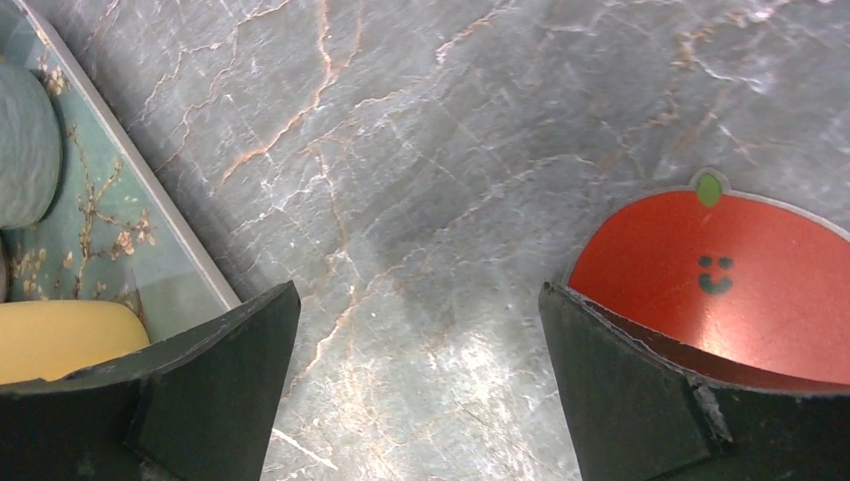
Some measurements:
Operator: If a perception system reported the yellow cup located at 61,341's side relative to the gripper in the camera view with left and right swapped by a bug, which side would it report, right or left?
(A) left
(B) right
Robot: B
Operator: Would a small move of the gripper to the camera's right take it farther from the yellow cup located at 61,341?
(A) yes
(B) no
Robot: A
